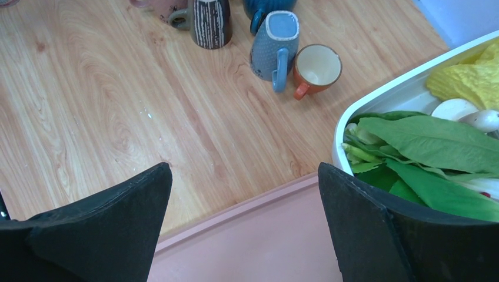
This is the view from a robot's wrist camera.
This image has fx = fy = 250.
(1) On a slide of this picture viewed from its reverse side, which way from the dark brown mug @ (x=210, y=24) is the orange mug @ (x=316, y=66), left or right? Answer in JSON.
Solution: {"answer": "left"}
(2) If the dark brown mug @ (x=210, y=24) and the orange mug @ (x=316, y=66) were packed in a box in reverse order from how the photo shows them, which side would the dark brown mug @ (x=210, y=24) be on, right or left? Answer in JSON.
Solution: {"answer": "right"}
